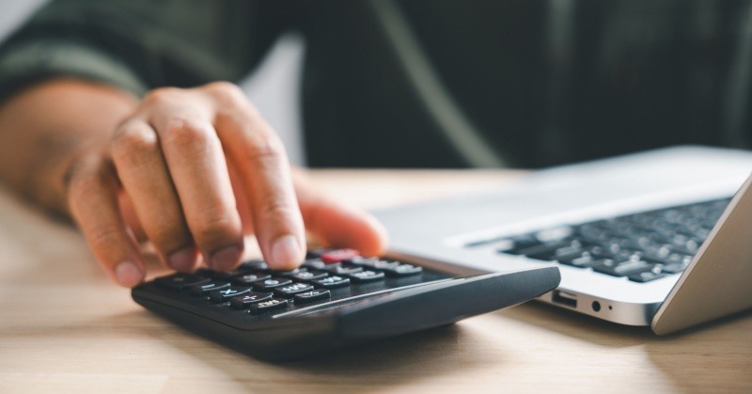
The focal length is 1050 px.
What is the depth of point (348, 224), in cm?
60.3
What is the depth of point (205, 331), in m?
0.47
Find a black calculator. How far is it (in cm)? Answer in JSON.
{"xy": [331, 302], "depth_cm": 45.3}
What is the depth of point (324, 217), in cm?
62.5
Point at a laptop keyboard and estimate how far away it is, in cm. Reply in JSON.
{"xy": [624, 242], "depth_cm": 55.0}
